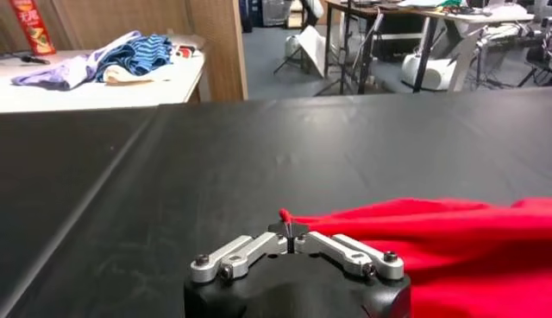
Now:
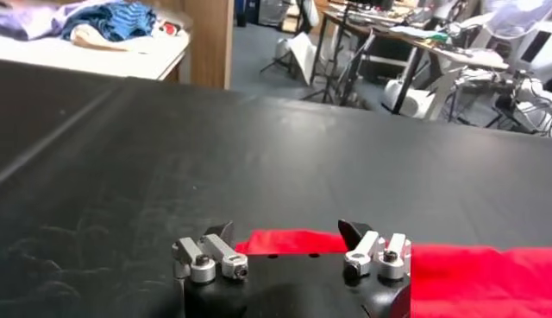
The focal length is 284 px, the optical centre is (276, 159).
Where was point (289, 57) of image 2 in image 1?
[299, 53]
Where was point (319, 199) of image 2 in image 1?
[352, 187]
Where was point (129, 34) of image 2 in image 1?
[152, 65]
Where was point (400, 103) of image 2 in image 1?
[421, 77]
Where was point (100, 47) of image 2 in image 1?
[129, 82]
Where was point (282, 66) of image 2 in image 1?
[294, 63]
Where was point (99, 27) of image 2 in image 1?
[125, 64]
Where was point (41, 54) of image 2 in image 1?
[83, 100]
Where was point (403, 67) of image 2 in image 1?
[418, 39]
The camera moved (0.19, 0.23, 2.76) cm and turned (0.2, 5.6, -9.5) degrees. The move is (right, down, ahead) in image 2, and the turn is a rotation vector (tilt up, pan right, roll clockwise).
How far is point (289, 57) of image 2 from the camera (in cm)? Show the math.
Same point in image 1: (299, 53)
Lens distortion: small
With the camera's turn undone = (299, 53) rotated by (-0.2, -5.6, 9.5) degrees = (288, 58)
Shift in x = 288 − 289 = -1 px, too small to triangulate
Depth by eye ≈ 360.1 cm
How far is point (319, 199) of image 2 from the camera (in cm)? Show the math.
Same point in image 1: (352, 187)
Lens distortion: small
With the camera's turn undone = (352, 187) rotated by (-0.2, -5.6, 9.5) degrees = (317, 197)
Shift in x = 317 − 319 = -2 px, too small to triangulate
Depth by eye ≈ 33.1 cm
